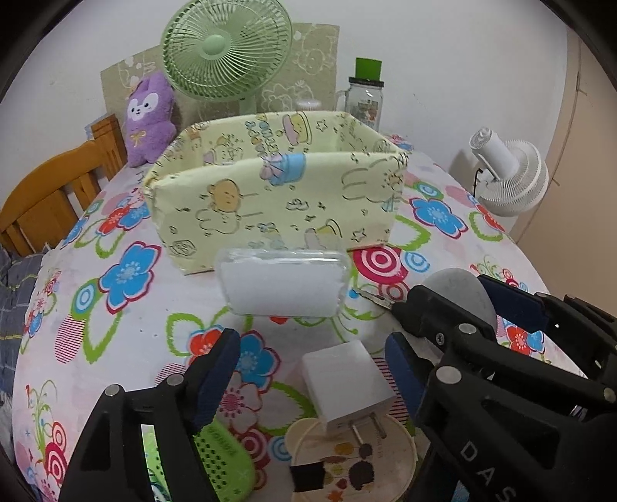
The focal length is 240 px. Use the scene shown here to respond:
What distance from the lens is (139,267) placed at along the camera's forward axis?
204 mm

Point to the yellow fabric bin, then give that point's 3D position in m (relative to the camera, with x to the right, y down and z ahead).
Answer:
(277,201), at (-0.023, -0.047, 0.156)

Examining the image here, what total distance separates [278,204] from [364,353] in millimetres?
112

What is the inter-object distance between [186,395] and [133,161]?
21.81 inches

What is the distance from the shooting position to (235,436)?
0.12m

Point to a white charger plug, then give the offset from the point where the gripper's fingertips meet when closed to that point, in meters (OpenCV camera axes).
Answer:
(345, 382), offset (0.019, 0.027, -0.011)

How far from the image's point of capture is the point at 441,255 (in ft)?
0.73

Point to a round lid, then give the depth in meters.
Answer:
(401, 460), 0.099 meters

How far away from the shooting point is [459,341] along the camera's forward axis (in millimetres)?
64

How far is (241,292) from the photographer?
153mm

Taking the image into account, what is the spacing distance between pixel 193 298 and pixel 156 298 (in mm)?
40

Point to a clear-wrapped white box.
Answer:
[283, 284]

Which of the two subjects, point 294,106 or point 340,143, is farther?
point 294,106

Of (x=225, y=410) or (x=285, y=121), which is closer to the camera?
(x=225, y=410)

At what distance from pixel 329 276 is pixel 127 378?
0.579 ft

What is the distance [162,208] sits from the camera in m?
0.13

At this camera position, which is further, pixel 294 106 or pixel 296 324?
pixel 294 106

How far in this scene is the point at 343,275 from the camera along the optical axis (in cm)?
14.6

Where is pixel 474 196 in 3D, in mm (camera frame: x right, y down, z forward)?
(505, -227, 580)

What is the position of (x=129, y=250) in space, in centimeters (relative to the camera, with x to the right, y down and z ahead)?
(-21.5, -2.4, 22.0)

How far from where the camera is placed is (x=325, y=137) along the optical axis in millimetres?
264
